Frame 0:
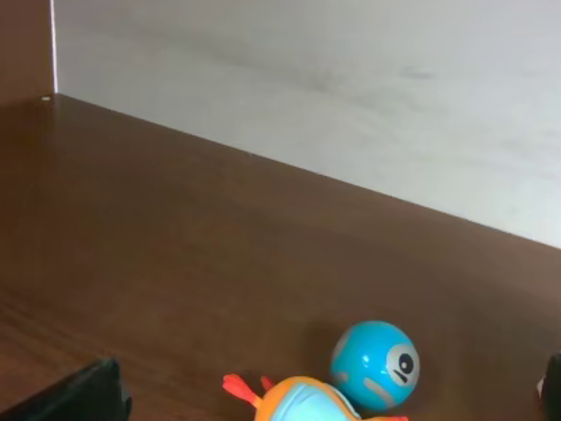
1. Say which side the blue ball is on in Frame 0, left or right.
Right
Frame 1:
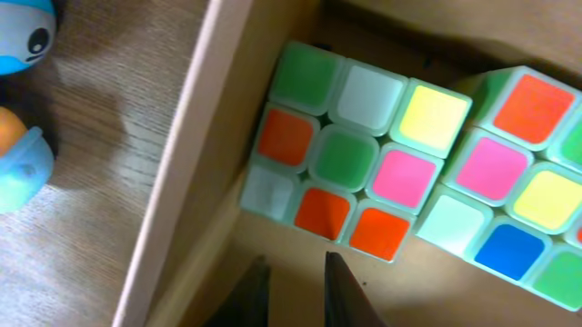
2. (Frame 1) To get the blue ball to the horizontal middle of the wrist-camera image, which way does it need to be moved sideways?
Right
